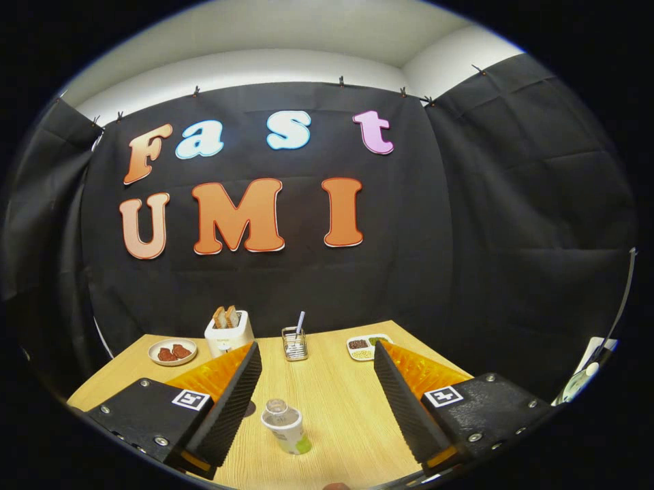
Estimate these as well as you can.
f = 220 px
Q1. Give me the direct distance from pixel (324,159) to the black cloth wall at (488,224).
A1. About 28.2 inches apart.

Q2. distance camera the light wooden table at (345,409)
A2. Depth: 13.5 inches.

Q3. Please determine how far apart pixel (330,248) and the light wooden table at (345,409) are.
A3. approx 23.4 inches

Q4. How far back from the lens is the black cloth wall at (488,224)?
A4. It's 28.6 inches away.

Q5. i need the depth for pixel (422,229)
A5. Maybe 34.1 inches.

